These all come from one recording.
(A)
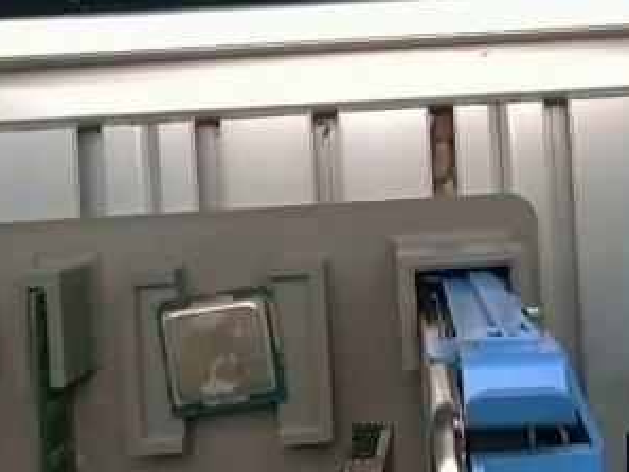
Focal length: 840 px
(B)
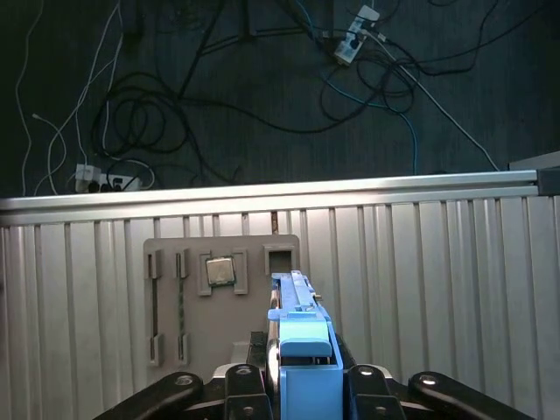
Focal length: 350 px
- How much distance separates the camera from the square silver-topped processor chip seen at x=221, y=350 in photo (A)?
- approx. 27.7 cm
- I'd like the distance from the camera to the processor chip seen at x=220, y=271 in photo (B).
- approx. 44.9 cm
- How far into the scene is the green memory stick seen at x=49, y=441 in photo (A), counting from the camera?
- approx. 27.8 cm
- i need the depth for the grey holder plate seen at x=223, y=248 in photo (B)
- approx. 45.9 cm
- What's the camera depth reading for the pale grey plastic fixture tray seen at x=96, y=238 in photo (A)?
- approx. 29.0 cm
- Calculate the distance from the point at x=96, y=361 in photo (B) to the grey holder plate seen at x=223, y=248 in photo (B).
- approx. 22.8 cm
